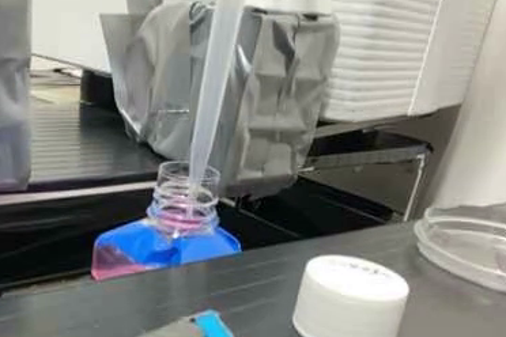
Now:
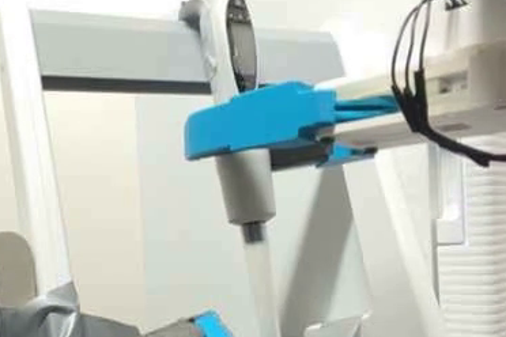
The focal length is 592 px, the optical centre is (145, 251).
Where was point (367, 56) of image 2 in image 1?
out of view
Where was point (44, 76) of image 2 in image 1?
out of view
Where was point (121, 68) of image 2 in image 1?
out of view
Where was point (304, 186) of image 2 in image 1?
out of view
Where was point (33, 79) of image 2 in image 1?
out of view
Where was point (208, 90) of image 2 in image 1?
out of view
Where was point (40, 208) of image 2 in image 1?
out of view
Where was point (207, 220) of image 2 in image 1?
out of view
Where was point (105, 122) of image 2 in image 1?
out of view
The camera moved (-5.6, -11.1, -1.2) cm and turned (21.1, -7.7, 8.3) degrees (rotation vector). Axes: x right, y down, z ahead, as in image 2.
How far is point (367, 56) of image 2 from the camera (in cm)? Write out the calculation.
Same point in image 1: out of view, so can't triangulate
Depth by eye ≈ 49.3 cm
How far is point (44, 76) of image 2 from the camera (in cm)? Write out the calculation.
Same point in image 1: out of view, so can't triangulate
Depth by eye ≈ 38.0 cm
